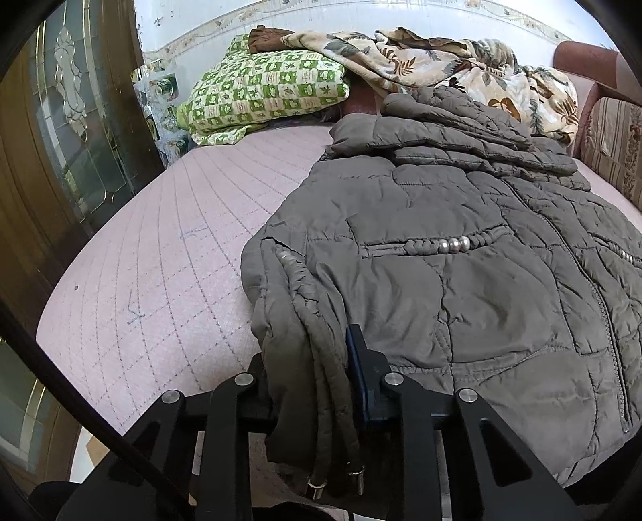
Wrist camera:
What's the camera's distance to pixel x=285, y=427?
approx. 70mm
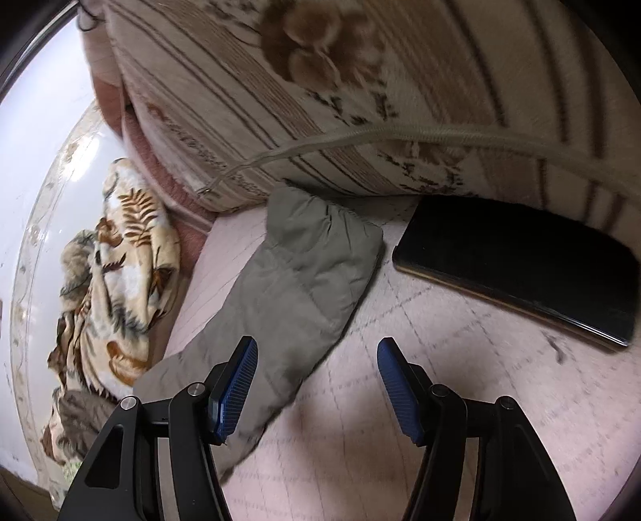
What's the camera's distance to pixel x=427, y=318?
approx. 128mm
